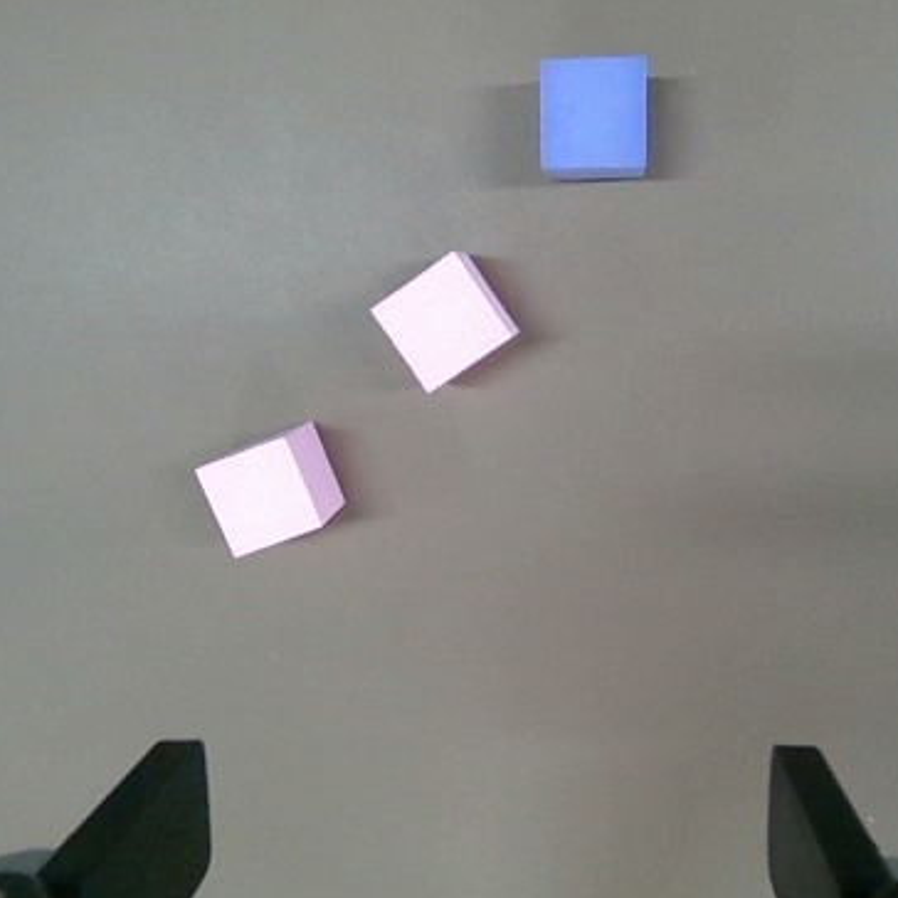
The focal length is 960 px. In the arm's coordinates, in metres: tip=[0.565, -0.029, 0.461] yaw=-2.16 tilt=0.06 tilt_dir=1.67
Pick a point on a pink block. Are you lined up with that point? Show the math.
Pink block: at (445, 319)
Spot straight below the gripper: (566, 444)
Error right in the image ≈ -0.067 m
Error up in the image ≈ 0.083 m
Image right, in the arm's axes = (cos(yaw), sin(yaw)) = (cos(-2.16), sin(-2.16)) = (-0.556, -0.831)
Image up, in the arm's axes = (-sin(yaw), cos(yaw)) = (0.831, -0.556)
Move = error right * image right + error up * image up = -0.067 * (-0.556, -0.831) + 0.083 * (0.831, -0.556) = (0.106, 0.010) m
New position = tip + move = (0.565, -0.029) + (0.106, 0.010) = (0.671, -0.019) m
Length of the move = sqrt(0.106^2 + 0.010^2) = 0.106 m
Lined up (within 0.02 m)? 0.106 >= 0.02, so no
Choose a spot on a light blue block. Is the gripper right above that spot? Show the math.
Light blue block: at (593, 97)
Spot straight below the gripper: (566, 444)
Error right in the image ≈ 0.021 m
Error up in the image ≈ 0.204 m
Image right, in the arm's axes = (cos(yaw), sin(yaw)) = (cos(-2.16), sin(-2.16)) = (-0.556, -0.831)
Image up, in the arm's axes = (-sin(yaw), cos(yaw)) = (0.831, -0.556)
Move = error right * image right + error up * image up = 0.021 * (-0.556, -0.831) + 0.204 * (0.831, -0.556) = (0.158, -0.131) m
New position = tip + move = (0.565, -0.029) + (0.158, -0.131) = (0.723, -0.160) m
Length of the move = sqrt(0.158^2 + (-0.131)^2) = 0.205 m
Lined up (within 0.02 m)? 0.205 >= 0.02, so no
